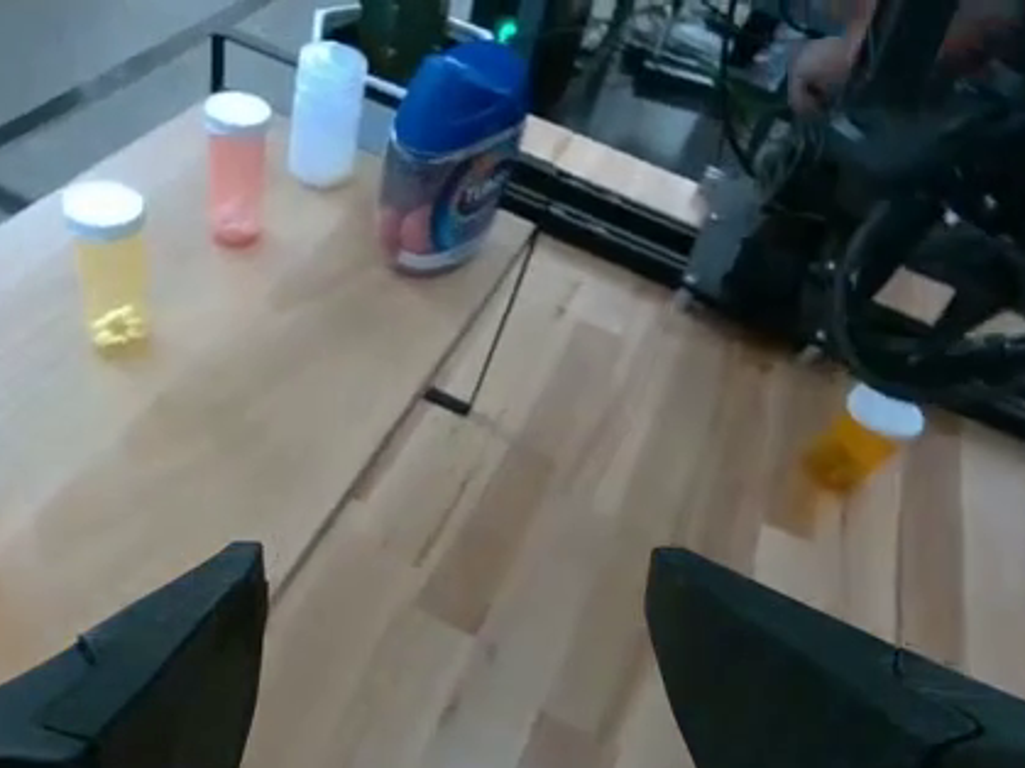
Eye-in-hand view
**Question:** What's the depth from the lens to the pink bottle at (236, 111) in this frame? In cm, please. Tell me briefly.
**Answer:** 32.5 centimeters from the camera.

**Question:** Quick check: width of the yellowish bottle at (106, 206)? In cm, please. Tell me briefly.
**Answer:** About 2.3 centimeters.

